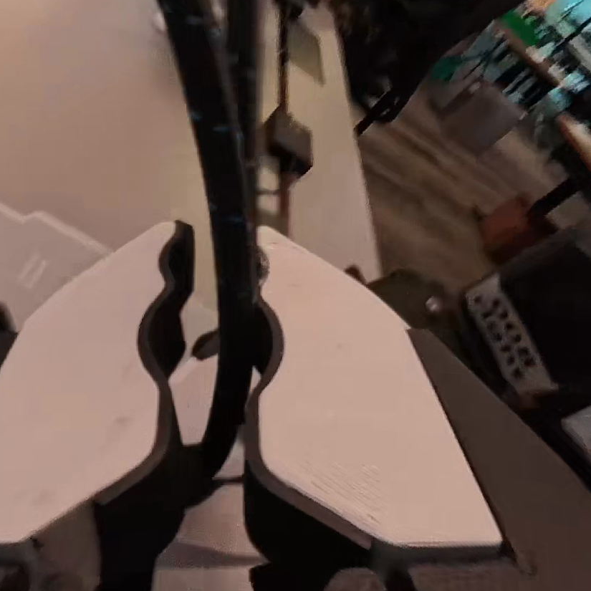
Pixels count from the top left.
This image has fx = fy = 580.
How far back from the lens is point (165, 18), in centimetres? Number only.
7.4

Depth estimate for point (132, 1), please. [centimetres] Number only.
83.4

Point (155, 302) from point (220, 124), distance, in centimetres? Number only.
3.4

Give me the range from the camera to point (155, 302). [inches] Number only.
3.9

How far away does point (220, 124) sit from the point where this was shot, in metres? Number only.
0.079

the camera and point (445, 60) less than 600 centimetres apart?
Yes

